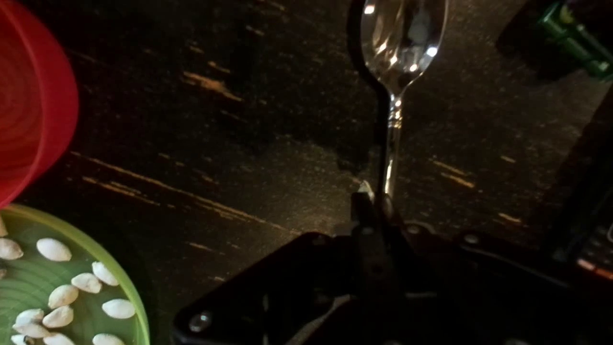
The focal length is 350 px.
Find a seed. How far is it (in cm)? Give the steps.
Location: (51, 248)
Endpoints: (37, 242), (70, 258)
Size in pixels = √((70 − 37)² + (258 − 242)²) = 37 px
Physical size ≈ 2.1 cm
Depth = focal length × physical size ÷ size in pixels = 350 × 2.1 ÷ 37 = 19.9 cm
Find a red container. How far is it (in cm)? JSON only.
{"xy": [43, 59], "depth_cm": 15.5}
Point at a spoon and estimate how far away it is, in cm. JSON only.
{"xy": [403, 23], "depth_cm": 17.7}
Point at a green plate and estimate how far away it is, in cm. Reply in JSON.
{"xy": [37, 274], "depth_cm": 21.2}
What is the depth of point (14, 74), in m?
0.184
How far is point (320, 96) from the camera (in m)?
0.197
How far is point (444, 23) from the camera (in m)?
0.179
